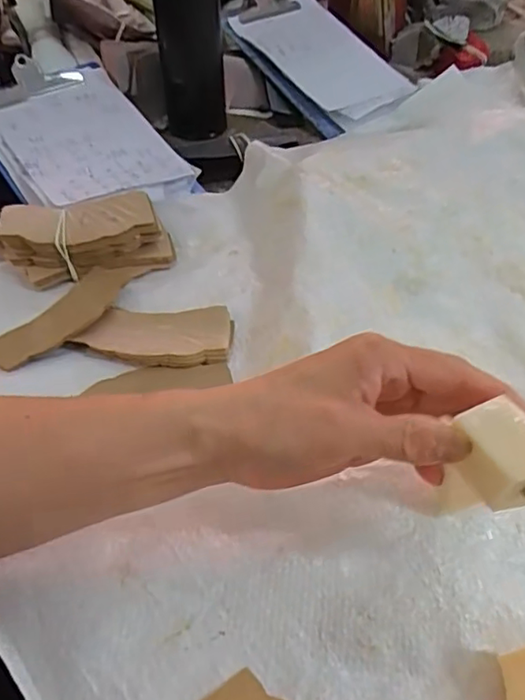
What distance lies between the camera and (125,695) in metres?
0.272

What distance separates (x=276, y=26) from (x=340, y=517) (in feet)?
2.118

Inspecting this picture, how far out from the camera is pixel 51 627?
292 mm

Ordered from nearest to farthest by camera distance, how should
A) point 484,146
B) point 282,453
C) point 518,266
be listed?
1. point 282,453
2. point 518,266
3. point 484,146

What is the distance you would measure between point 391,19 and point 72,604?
80.6 cm

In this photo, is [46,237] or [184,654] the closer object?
[184,654]

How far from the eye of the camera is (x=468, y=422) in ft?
0.738

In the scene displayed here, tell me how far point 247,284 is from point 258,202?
0.099 metres

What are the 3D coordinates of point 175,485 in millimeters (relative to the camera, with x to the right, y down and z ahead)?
(-40, 62, 269)

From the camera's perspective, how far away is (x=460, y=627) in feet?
0.914

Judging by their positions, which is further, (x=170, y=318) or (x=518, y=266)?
(x=518, y=266)

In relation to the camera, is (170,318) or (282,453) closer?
(282,453)

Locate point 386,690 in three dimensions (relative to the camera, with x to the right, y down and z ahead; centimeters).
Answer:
(5.9, 16.2, 26.8)

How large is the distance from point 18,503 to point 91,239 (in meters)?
0.256

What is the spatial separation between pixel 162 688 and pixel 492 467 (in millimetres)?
185

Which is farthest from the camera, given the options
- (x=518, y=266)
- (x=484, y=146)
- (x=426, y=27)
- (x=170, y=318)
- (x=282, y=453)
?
(x=426, y=27)

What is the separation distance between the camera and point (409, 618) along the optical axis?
11.04 inches

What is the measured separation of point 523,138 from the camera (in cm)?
62.8

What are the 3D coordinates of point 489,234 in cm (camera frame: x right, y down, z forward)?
(20.1, -10.2, 50.1)

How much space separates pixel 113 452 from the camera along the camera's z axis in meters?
0.257

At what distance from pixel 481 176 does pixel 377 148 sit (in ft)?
0.349

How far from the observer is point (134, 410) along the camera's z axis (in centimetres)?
25.7

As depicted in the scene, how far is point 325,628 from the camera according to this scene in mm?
283
